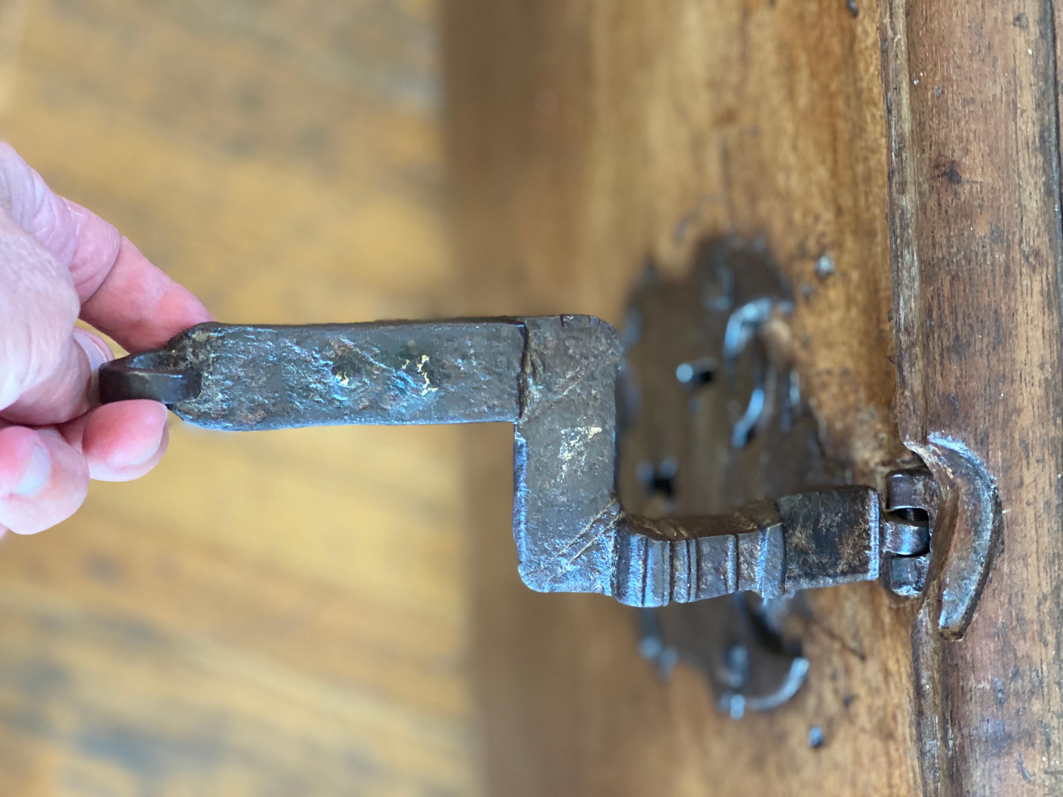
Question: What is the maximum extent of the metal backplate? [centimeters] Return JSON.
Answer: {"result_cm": 13}

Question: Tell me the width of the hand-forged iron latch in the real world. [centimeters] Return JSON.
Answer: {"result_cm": 5}

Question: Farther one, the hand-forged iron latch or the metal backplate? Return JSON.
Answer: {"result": "metal backplate"}

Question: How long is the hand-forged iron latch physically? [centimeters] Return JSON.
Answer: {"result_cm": 17}

